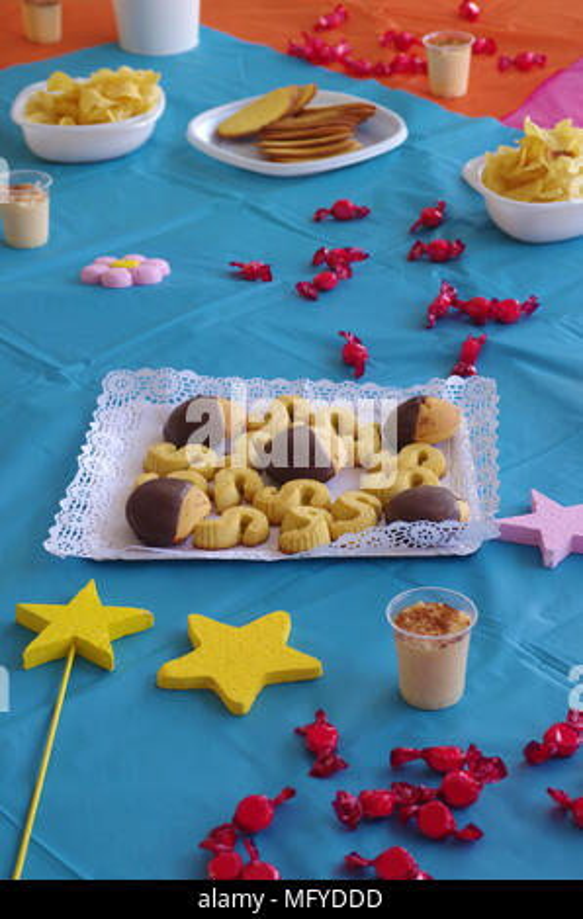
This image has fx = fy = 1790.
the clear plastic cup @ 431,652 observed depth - 1.05 m
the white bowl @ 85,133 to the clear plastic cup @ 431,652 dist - 0.79 m
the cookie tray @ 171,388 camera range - 1.31 m
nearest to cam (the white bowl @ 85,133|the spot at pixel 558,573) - the spot at pixel 558,573
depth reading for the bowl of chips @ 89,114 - 1.65 m
